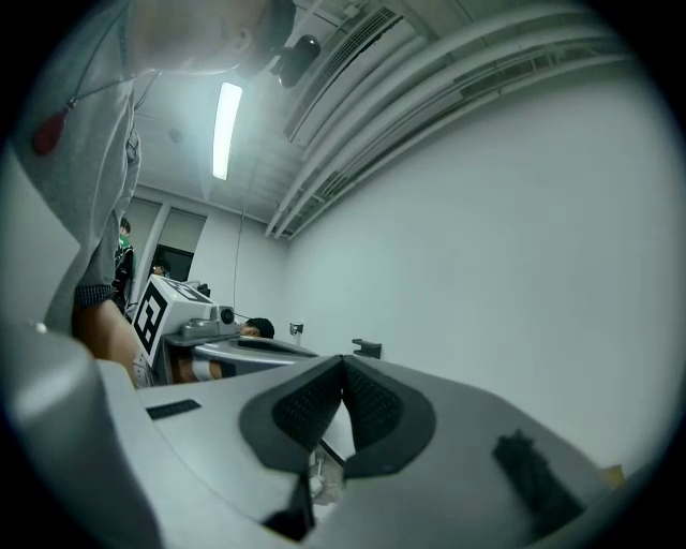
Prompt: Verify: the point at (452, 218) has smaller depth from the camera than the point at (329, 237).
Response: yes

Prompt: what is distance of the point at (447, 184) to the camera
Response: approx. 0.77 m

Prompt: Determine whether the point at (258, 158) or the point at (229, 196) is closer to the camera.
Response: the point at (258, 158)

